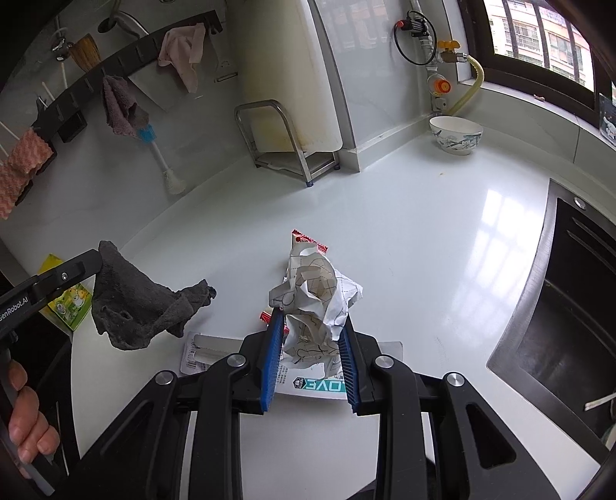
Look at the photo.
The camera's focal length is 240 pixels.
Report the point-to-point distance between the white kitchen counter at (424,239) and the patterned bowl at (456,135). In inches, please. Round it. Say it as you would aloud.
ten inches

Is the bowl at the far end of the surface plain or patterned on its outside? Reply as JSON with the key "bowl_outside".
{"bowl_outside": "patterned"}

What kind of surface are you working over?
It is a glossy white kitchen counter.

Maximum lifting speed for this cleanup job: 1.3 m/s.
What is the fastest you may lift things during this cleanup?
1.3 m/s

The white kitchen counter at (424,239) vs the patterned bowl at (456,135), which is nearer the lens?
the white kitchen counter

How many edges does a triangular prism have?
Nine edges

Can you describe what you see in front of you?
My gripper is in front of a crumpled piece of pale paper, above a white counter with a flat printed package on it. To the left, another gripper is by a dark grey cloth, with a person's fingers visible at the edge. Further back there are cloths and tools hanging on the wall, a metal rack, a bowl, a sink and a window.

